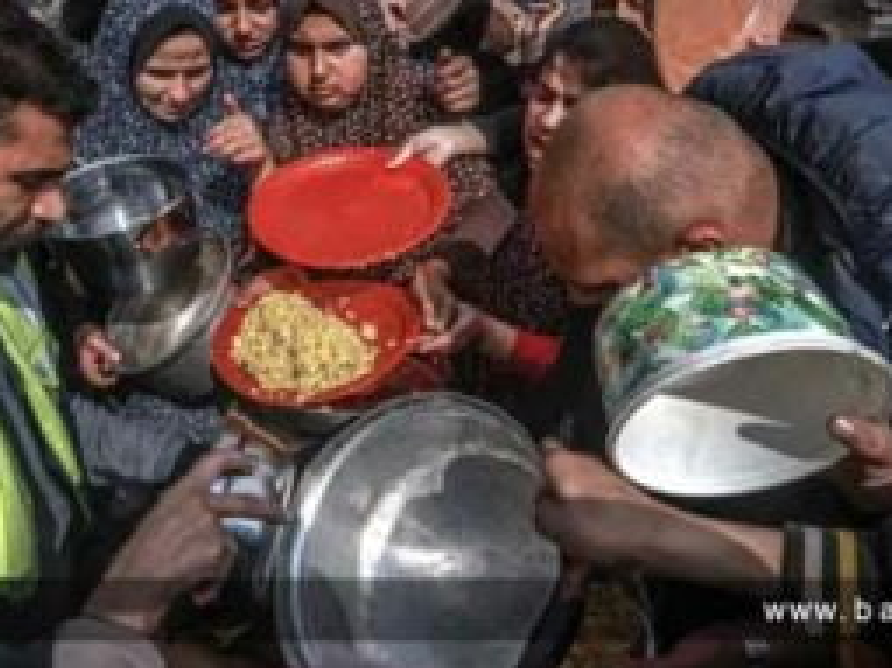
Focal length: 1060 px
In reality, the stainless steel pot seen at column 131, row 236 is 0.2 metres wide.
At its longest, the red plastic bowl seen at column 344, row 306 measures roughly 0.3 metres.
The physical width of the yellow food in bowl seen at column 299, row 347 comes out to 0.2 metres.
Of the stainless steel pot seen at column 131, row 236 and the woman wearing headscarf seen at column 369, row 99, the one in front from the camera's view is the stainless steel pot.
From the lens, the red plastic bowl seen at column 344, row 306 is about 1.5 metres away.
